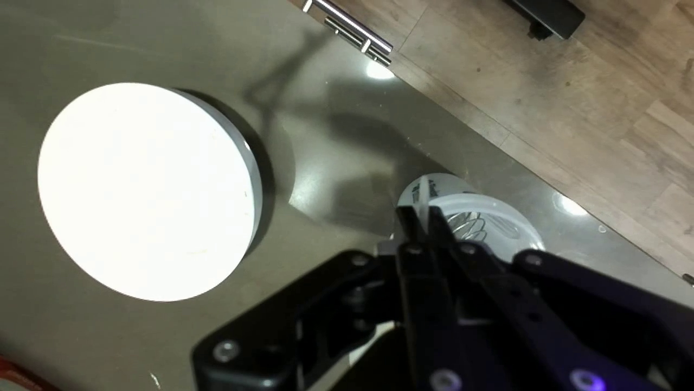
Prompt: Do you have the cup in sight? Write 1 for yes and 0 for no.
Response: 1

